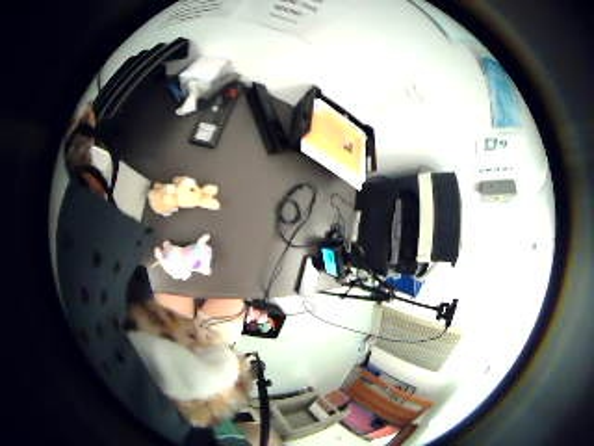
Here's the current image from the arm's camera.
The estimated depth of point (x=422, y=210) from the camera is 60.2 centimeters.
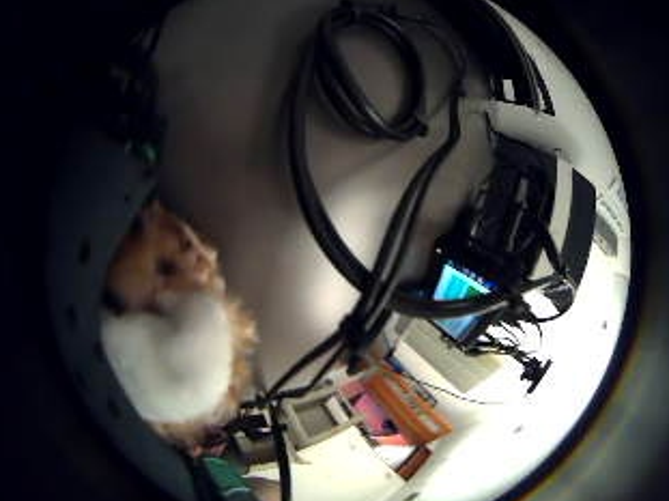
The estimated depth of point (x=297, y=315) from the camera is 10.7 centimeters.
